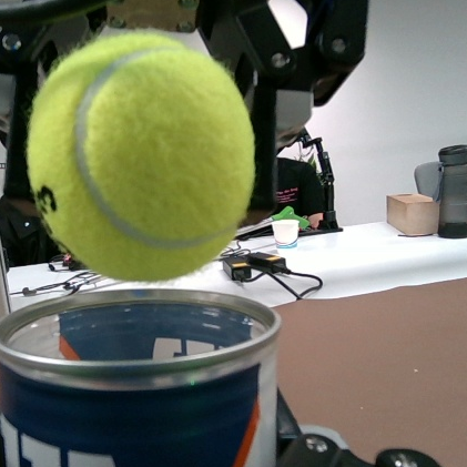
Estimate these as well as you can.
From the end effector fingertips to the can at column 136, row 393 it is 8.0 cm.
From the end effector fingertips to the fuzzy yellow-green tennis ball it is 10.5 cm.
